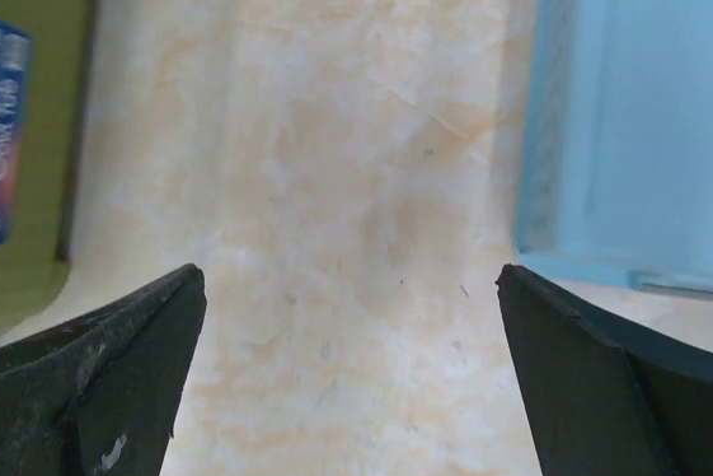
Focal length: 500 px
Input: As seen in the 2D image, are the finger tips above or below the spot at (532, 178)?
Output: below
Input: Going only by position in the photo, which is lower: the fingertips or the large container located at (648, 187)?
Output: the fingertips
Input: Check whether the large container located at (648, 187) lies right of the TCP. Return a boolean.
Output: true
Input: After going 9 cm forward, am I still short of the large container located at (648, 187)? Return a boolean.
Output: false
